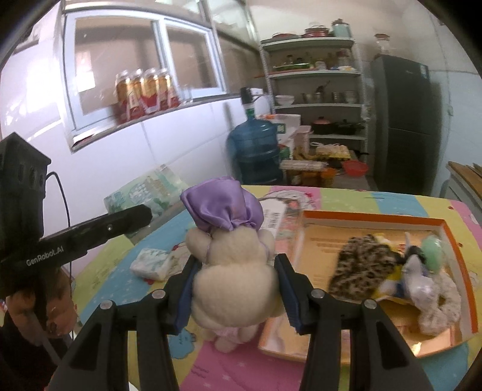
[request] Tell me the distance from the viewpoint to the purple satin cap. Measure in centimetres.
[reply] 10.7 cm
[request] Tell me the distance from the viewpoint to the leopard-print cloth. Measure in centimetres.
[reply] 16.8 cm
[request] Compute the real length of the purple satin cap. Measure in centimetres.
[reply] 4.8 cm
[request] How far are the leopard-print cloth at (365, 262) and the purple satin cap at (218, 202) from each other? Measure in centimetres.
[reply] 17.9 cm
